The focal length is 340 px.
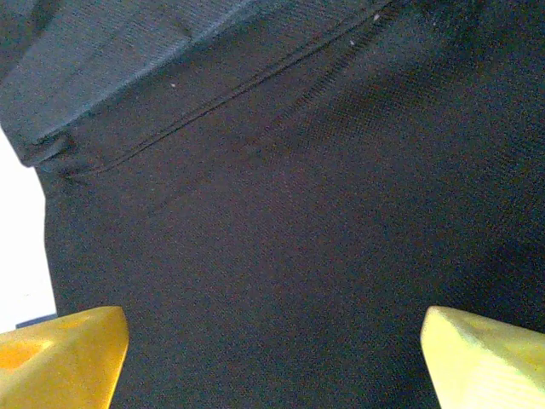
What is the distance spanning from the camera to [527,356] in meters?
0.069

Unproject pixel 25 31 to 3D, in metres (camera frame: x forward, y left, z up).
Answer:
(0.169, 0.125, 0.088)

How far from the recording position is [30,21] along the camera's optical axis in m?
0.166

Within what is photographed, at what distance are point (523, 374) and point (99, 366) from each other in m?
0.091

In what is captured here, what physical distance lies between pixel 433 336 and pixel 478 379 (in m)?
0.019

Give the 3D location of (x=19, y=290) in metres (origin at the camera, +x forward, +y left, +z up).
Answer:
(0.342, 0.260, -0.088)

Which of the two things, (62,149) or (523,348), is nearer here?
(523,348)

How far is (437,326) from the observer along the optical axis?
8.7 centimetres

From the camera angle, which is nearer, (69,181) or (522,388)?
(522,388)

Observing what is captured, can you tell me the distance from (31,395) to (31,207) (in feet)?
1.013

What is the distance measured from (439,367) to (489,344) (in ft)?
0.068

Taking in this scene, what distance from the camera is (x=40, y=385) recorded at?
2.43 inches

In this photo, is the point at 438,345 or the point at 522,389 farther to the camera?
the point at 438,345

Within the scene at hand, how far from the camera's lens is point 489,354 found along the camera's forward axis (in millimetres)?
67

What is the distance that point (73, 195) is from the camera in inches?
8.41

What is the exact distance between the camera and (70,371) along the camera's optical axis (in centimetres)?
7.0

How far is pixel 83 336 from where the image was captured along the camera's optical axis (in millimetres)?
75

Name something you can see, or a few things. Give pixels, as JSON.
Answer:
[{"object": "student bag", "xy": [281, 170]}]
